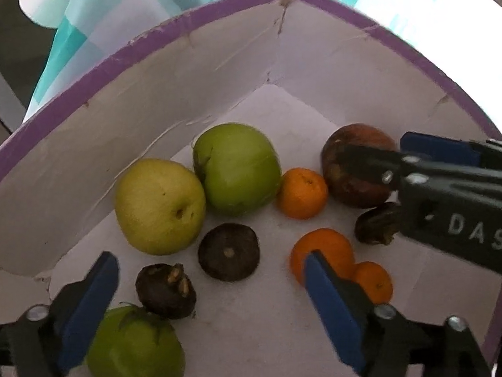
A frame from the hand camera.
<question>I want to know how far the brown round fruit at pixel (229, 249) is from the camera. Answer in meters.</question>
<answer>0.177</answer>
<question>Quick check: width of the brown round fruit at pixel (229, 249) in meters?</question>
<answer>0.041</answer>
